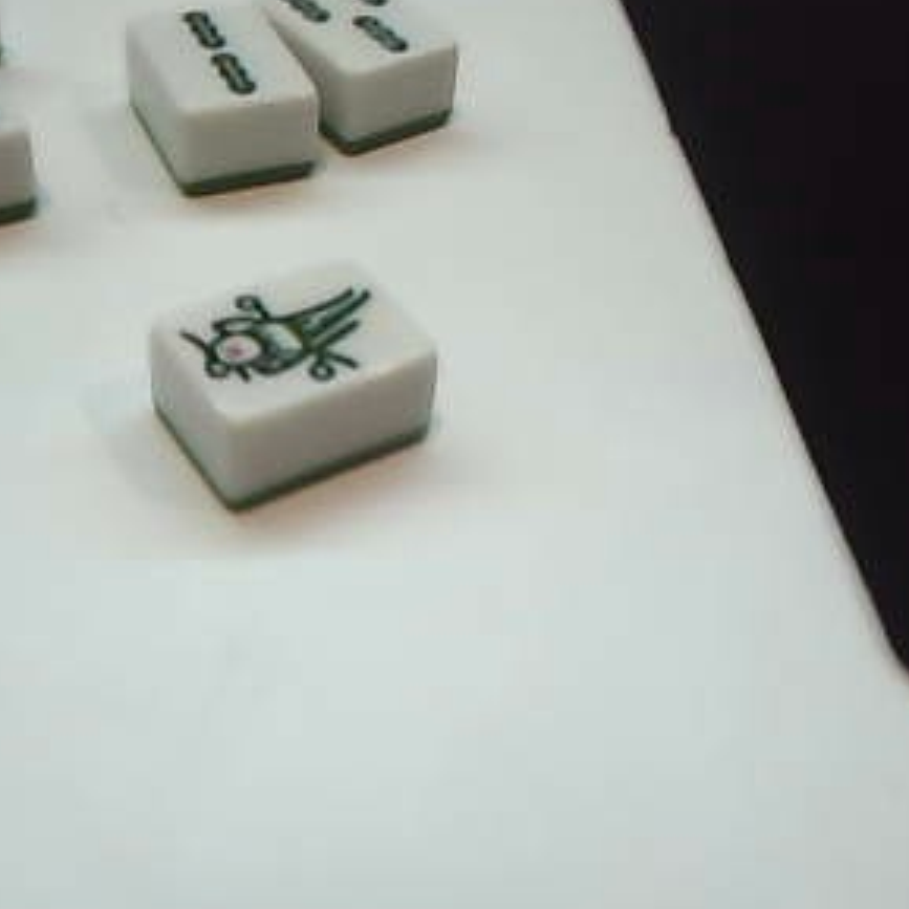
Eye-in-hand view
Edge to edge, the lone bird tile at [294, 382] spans 4.8 cm.
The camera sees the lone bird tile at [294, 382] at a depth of 24.4 cm.
